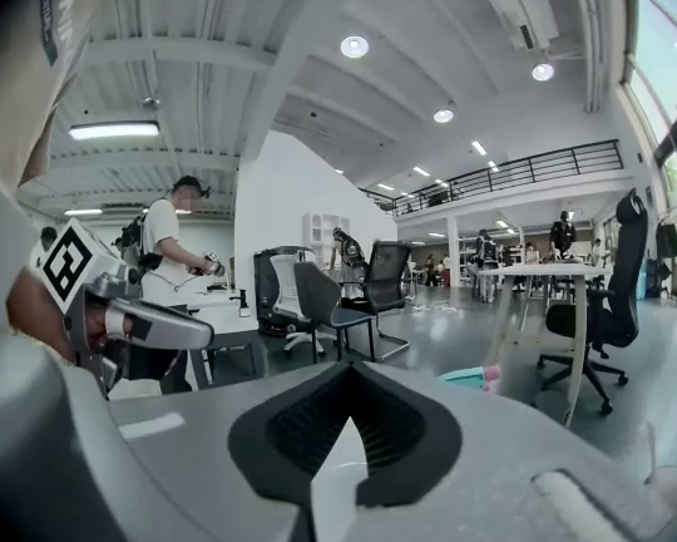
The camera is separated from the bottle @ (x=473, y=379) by 15cm.
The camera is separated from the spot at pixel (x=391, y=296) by 161cm.
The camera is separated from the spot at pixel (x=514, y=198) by 348cm.
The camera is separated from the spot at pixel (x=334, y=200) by 386cm.
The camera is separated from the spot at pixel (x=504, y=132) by 365cm.
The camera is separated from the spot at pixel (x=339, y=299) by 111cm.
